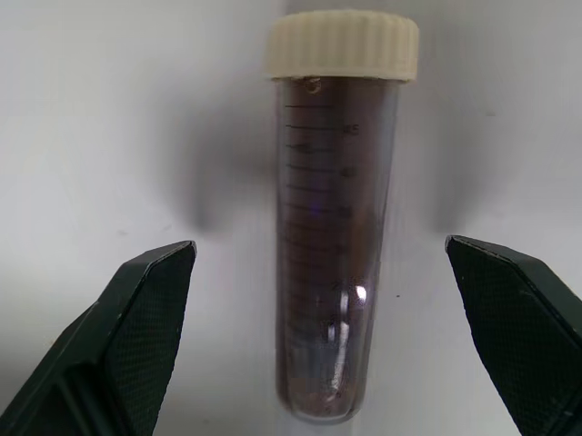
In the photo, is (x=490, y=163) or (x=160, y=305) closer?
(x=160, y=305)

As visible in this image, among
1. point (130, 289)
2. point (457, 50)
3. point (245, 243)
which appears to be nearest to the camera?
point (130, 289)

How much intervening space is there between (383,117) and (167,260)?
0.057 m

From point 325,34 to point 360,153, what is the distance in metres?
0.024

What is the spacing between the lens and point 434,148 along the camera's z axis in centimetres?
9.7

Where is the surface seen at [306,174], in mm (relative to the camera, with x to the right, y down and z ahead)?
(4, -9, 78)

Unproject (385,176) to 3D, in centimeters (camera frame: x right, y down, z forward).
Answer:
(2.3, -1.0, 8.4)

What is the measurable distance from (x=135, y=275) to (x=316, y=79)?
53 millimetres

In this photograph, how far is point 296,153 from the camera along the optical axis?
0.256 ft

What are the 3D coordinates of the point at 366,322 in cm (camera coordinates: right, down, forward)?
(2.1, 2.8, 9.5)

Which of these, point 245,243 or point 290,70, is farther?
point 245,243

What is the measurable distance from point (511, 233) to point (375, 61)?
0.069 meters

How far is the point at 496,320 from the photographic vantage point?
7.6 centimetres

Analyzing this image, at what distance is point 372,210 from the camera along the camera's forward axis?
8.3 centimetres

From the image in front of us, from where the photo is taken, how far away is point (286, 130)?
0.256 feet

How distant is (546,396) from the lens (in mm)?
62

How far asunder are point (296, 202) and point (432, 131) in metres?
0.044

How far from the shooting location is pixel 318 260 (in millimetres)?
84

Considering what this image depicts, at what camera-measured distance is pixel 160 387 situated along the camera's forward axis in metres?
0.074

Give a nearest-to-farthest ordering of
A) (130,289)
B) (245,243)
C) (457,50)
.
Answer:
(130,289), (457,50), (245,243)

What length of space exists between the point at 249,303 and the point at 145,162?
0.054m

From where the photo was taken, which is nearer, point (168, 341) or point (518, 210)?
point (168, 341)

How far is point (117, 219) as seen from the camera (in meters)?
0.113
